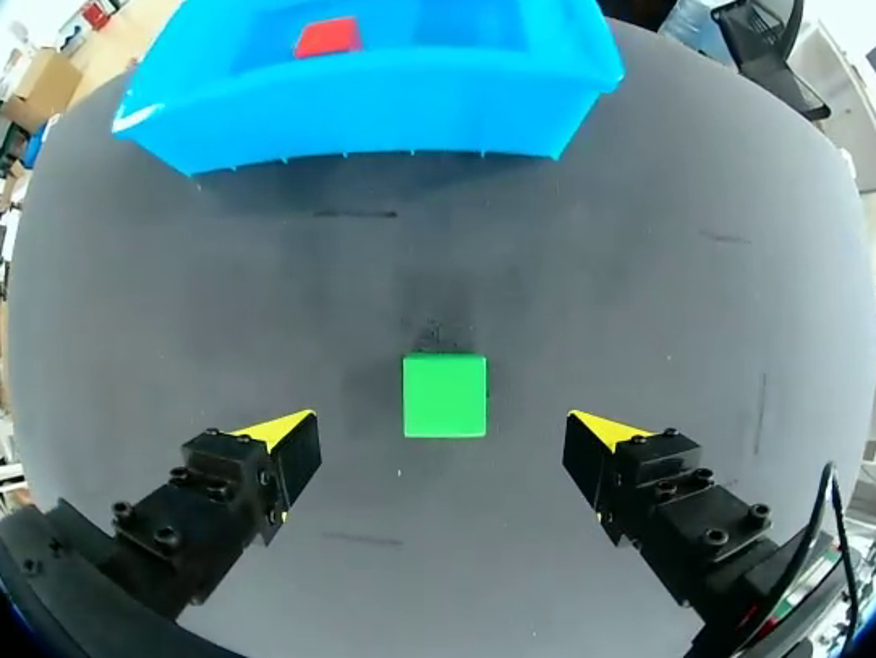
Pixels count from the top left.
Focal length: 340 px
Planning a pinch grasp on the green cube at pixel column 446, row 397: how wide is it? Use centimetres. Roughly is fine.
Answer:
~3cm
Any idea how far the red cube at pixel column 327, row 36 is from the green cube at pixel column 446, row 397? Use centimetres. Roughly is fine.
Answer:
~18cm
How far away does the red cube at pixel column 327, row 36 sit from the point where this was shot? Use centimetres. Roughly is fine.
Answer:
~13cm
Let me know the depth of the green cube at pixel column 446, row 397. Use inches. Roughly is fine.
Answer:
~5in
